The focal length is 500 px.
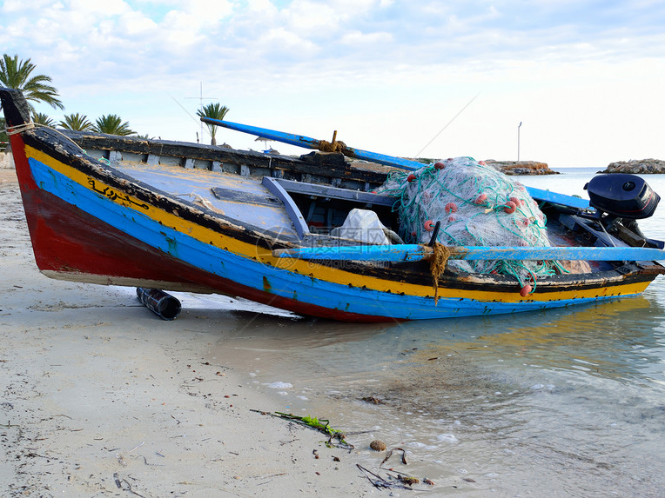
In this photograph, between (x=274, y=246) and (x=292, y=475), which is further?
(x=274, y=246)

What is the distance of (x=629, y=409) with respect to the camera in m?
3.70

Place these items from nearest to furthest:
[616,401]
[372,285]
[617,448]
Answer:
[617,448], [616,401], [372,285]

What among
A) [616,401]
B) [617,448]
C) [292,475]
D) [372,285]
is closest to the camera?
[292,475]

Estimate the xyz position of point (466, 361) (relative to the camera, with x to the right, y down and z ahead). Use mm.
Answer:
(1178, 998, 4428)

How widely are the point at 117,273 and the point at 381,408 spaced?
2.63m

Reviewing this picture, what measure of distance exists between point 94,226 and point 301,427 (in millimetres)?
2506

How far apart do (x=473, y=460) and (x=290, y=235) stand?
2235mm

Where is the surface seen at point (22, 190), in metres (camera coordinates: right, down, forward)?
(-2.60, -0.49, 4.15)

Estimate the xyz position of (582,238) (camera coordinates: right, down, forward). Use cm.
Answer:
(341, -14, 687)

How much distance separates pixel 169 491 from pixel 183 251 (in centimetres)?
231

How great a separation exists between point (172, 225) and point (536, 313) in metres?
4.42

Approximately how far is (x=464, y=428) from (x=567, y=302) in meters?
3.69

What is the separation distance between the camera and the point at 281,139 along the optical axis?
23.1 feet

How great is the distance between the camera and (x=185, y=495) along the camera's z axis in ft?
6.94

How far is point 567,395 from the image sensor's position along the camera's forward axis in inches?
152

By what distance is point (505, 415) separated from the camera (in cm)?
341

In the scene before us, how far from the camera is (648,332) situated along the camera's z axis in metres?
5.74

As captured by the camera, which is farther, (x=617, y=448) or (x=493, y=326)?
(x=493, y=326)

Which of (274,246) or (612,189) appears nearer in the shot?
(274,246)

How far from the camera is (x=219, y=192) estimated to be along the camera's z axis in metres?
4.87

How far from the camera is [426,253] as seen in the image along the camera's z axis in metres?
4.50

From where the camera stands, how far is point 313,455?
2.59 meters
